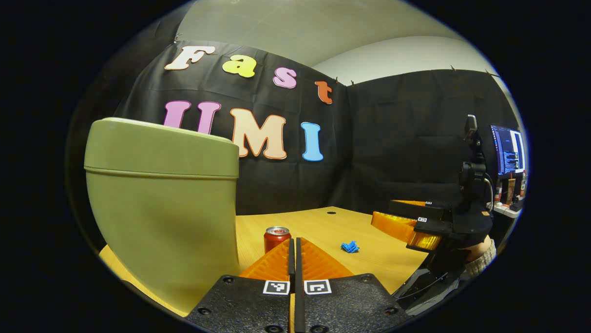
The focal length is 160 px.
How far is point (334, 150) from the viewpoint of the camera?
108.0 cm

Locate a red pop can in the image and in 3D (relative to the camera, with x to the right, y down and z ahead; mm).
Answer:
[276, 237], at (-34, 143, 252)

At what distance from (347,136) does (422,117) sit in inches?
25.16

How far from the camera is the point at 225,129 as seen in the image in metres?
0.681

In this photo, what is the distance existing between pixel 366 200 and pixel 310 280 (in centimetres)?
110.5

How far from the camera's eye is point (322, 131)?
103.9cm

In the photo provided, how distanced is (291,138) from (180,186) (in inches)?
32.21

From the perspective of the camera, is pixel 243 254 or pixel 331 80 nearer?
pixel 243 254

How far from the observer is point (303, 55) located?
1893mm

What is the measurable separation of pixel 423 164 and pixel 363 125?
587 mm

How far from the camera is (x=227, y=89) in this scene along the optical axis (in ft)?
2.286

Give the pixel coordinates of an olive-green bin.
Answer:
(162, 205)

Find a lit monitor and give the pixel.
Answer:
(508,148)

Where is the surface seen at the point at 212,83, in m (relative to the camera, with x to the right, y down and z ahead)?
(-0.452, -0.517, 0.646)

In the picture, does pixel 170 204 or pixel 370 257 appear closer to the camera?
pixel 170 204

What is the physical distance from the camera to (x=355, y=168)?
3.713ft

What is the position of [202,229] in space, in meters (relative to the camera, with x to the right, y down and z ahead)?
(-0.092, 0.070, 0.123)

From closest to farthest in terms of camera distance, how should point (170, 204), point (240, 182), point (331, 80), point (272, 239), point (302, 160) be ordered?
1. point (170, 204)
2. point (272, 239)
3. point (240, 182)
4. point (302, 160)
5. point (331, 80)

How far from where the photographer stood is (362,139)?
1127mm

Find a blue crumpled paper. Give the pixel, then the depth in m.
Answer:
(350,246), 0.350 m

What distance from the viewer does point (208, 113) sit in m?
0.628
